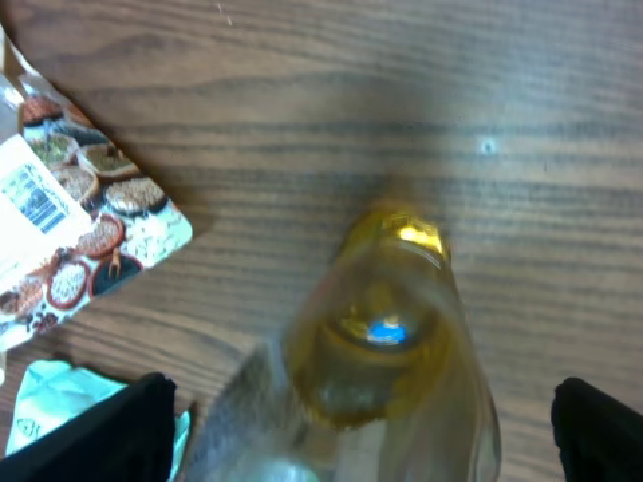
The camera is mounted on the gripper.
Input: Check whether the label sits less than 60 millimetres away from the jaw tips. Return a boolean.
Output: false
